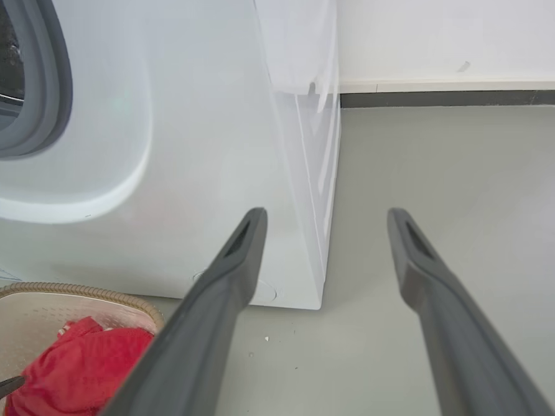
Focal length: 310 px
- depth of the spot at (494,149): 62.7 centimeters.
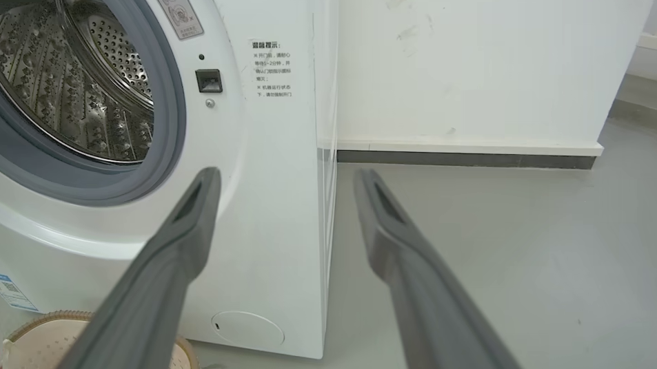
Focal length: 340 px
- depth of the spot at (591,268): 73.5 centimeters.
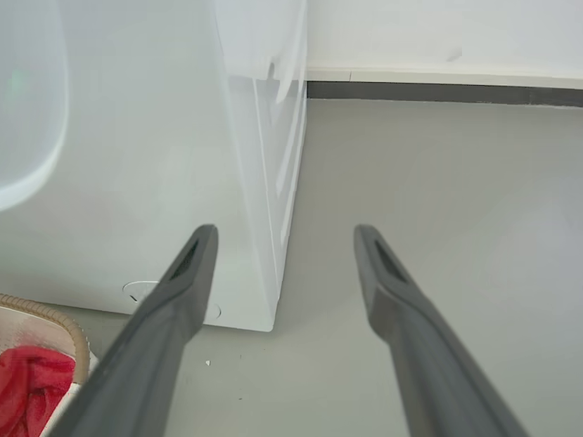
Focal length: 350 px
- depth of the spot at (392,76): 76.8 centimeters.
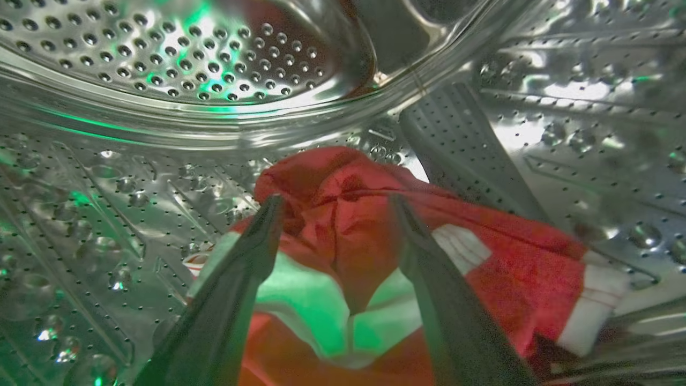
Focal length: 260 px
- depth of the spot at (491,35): 23.2 centimeters.
